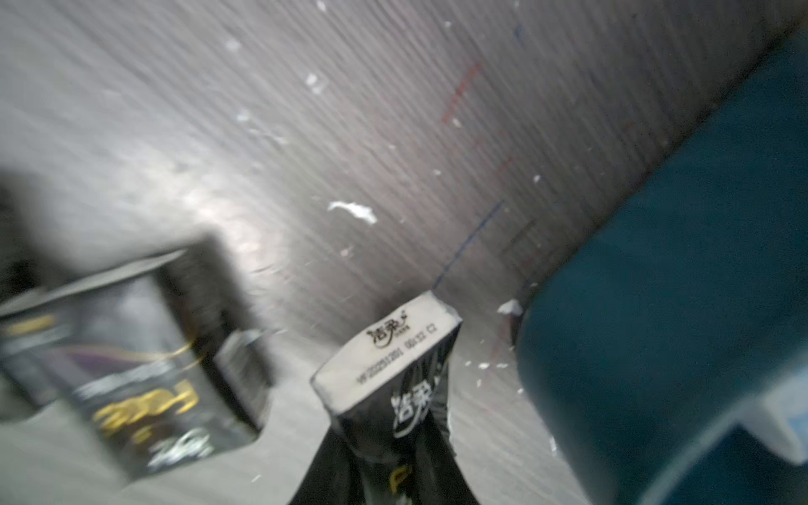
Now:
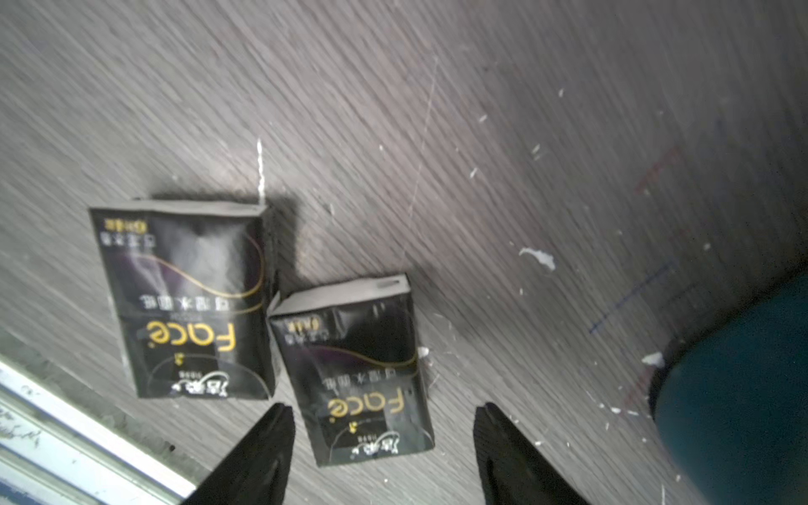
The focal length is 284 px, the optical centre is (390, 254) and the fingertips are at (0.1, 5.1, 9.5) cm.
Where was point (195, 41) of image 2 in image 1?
out of view
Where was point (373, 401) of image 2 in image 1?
[153, 402]
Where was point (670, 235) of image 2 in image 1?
[494, 169]
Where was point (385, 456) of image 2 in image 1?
[195, 461]
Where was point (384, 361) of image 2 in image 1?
[150, 353]
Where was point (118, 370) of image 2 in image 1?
out of view
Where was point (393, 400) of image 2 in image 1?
[179, 397]
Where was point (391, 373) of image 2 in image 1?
[167, 366]
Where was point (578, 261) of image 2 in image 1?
[400, 210]
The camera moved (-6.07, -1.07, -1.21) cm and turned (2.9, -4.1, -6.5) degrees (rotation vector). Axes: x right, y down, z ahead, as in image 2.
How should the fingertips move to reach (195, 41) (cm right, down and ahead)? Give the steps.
In image 1: out of view, so can't triangulate
Estimated depth ≈ 8.5 cm
Right of the camera ≈ -5.9 cm
Down from the camera ≈ -6.0 cm
Offset = (right, down, depth) - fingertips = (-5.9, -6.0, 8.5) - (0.1, 5.1, 9.5) = (-6.0, -11.1, -1.0) cm
If I closed now, would that point be between the fingertips? no
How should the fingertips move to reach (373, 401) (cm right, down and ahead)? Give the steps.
In image 1: (153, 402)
Lens distortion: small
Corrected for the turn = (153, 402) rotated by (-2.9, 4.1, 6.5) degrees = (165, 386)
Parallax in x = 165 - 373 = -208 px
Pixels from centre = 165 - 390 = -225 px
Depth = (focal length · move right - pixels from centre · move ahead) / parallax = (284 · (-6.07) - (-225) · (-1.21)) / (-208) = (-1723.88 - 272.25) / (-208) = -1996.13 / (-208) = 9.6 cm
Right of the camera ≈ -0.6 cm
Down from the camera ≈ 4.6 cm
Offset = (right, down, depth) - fingertips = (-0.6, 4.6, 9.6) - (0.1, 5.1, 9.5) = (-0.7, -0.5, 0.1) cm
If I closed now, would that point be between the fingertips? yes
